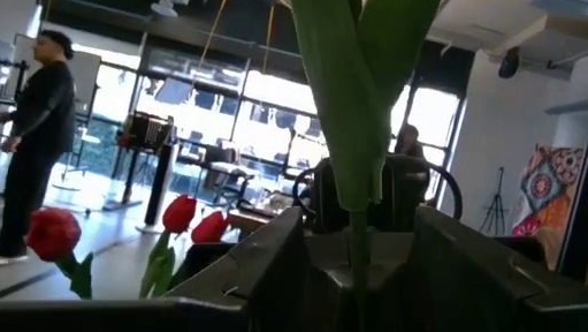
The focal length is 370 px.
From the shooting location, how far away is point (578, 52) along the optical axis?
3.71m

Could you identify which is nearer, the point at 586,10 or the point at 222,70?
the point at 586,10

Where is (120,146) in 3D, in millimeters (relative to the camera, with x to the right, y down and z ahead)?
(-1836, -203, 4104)

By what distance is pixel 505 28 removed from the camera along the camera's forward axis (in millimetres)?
3847

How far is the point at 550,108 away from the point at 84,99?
557.9 cm

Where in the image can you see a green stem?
(358, 251)

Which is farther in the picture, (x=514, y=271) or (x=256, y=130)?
(x=256, y=130)

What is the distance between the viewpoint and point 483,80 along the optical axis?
4.32 m

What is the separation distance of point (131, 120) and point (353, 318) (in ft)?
14.36

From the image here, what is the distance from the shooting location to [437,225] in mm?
88

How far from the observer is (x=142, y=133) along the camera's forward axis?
4.10 metres

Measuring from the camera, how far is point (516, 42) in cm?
390.9

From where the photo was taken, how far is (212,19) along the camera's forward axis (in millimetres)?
4536

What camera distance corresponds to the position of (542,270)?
0.06m

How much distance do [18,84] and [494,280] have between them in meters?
4.43

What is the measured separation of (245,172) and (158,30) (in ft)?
6.65

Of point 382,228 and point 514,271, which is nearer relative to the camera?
point 514,271

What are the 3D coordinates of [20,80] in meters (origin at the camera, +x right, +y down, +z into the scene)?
(-2.480, -0.781, 3.559)
